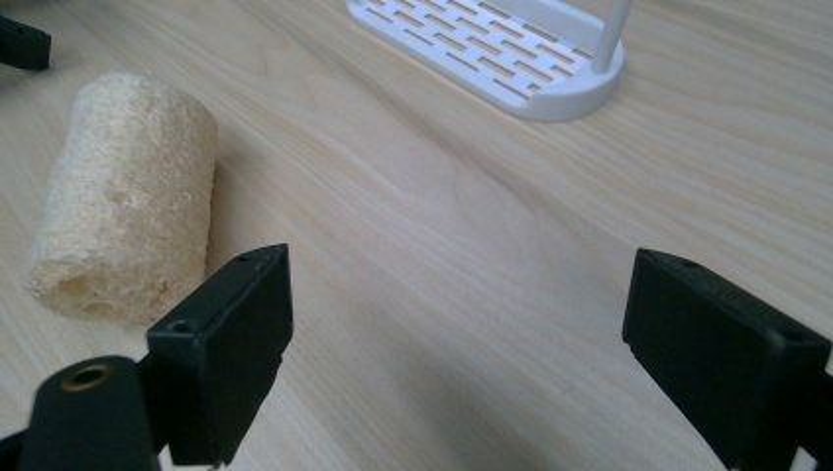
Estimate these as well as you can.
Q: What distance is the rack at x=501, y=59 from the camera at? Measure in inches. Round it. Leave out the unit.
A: 9
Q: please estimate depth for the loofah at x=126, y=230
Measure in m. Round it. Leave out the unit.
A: 0.13
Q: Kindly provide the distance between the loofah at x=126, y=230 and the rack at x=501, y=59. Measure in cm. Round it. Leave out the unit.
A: 18
